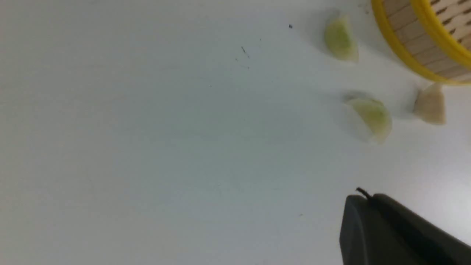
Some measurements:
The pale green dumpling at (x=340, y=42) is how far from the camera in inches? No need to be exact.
14

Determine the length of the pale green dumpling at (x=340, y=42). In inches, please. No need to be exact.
2

